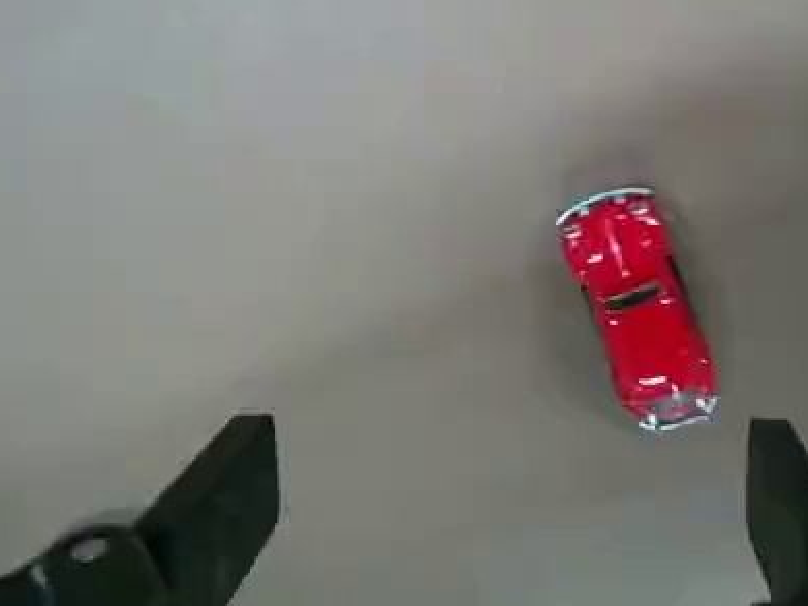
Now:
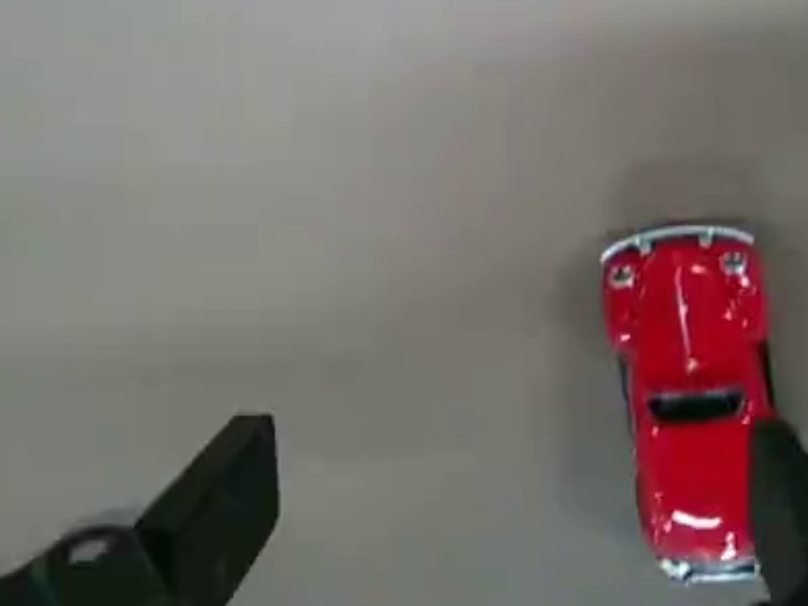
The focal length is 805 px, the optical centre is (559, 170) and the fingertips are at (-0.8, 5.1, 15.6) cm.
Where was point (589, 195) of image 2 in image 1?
[540, 189]
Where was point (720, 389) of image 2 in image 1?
[645, 285]
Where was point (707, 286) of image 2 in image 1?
[628, 226]
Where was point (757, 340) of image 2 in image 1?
[665, 254]
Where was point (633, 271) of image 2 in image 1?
[579, 227]
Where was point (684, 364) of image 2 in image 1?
[620, 275]
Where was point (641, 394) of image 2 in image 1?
[597, 300]
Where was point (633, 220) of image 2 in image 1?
[573, 199]
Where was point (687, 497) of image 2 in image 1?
[639, 362]
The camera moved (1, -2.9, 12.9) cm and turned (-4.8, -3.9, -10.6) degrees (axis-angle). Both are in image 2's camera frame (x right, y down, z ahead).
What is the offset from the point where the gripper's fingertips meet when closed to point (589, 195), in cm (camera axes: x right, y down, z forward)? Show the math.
Same point in image 1: (540, 189)
Lens distortion: small
Corrected for the turn = (540, 189) rotated by (4.8, 3.9, 10.6) degrees = (598, 123)
Disparity in y = 123 - 195 = -72 px
Pixels from centre = 123 - 170 = -47 px
Depth = (focal length * move down - pixels from centre * move ahead) / disparity = (805 * (-2.9) - (-47) * 12.9) / (-72) = (-2334.5 - (-606.3)) / (-72) = -1728.2 / (-72) = 24.0 cm
Right of the camera = (x - centre x) * depth / focal length = (589 - 559) * 24.0 / 805 = 0.9 cm
Down from the camera = (y - centre y) * depth / focal length = (195 - 170) * 24.0 / 805 = 0.7 cm
From the fingertips = (right, down, depth) - fingertips = (0.9, 0.7, 24.0) - (-0.8, 5.1, 15.6) = (1.7, -4.4, 8.4) cm
If I closed now, would that point be between the fingertips? no
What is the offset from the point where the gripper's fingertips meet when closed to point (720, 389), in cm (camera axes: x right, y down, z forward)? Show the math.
Same point in image 1: (645, 285)
Lens distortion: small
Corrected for the turn = (645, 285) rotated by (4.8, 3.9, 10.6) degrees = (683, 237)
Disparity in y = 237 - 389 = -152 px
Pixels from centre = 237 - 170 = 67 px
Depth = (focal length * move down - pixels from centre * move ahead) / disparity = (805 * (-2.9) - 67 * 12.9) / (-152) = (-2334.5 - 864.3) / (-152) = -3198.8 / (-152) = 21.0 cm
Right of the camera = (x - centre x) * depth / focal length = (720 - 559) * 21.0 / 805 = 4.2 cm
Down from the camera = (y - centre y) * depth / focal length = (389 - 170) * 21.0 / 805 = 5.7 cm
From the fingertips = (right, down, depth) - fingertips = (4.2, 5.7, 21.0) - (-0.8, 5.1, 15.6) = (5.0, 0.6, 5.4) cm
If I closed now, would that point be between the fingertips? no
